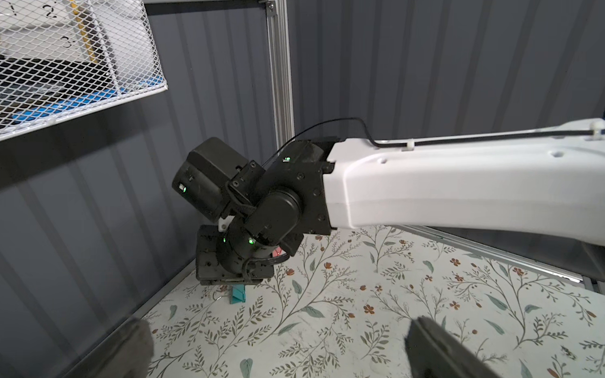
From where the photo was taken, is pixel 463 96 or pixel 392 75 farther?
pixel 392 75

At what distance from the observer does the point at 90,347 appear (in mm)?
426

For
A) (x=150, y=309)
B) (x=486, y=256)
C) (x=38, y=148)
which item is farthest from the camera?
(x=486, y=256)

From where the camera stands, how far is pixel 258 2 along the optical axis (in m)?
0.573

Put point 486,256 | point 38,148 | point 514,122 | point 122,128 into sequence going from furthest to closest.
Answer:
point 486,256 > point 514,122 > point 122,128 > point 38,148

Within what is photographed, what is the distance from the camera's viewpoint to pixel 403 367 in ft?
1.302

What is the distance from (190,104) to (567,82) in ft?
2.017

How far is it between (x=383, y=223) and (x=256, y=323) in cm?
31.9

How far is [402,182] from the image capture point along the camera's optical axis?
0.201 m

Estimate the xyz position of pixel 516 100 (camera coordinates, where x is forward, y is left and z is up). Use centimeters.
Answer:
(49.6, -35.9, 14.3)

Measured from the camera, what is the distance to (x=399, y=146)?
224mm

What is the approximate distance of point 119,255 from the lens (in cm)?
43.3

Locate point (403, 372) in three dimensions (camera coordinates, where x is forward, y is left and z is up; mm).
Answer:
(392, -133, -230)

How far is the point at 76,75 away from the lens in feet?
0.766

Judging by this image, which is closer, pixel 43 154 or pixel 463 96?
pixel 43 154

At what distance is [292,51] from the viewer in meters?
0.652

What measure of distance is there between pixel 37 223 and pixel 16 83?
206 millimetres

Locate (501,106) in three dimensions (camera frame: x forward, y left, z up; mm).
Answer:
(509, -344, 137)

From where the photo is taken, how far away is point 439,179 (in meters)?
0.193

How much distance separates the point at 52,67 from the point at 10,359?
1.231 feet

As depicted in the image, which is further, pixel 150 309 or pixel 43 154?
pixel 150 309

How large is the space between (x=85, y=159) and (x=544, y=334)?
27.31 inches

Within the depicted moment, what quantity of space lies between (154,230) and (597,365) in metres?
0.673
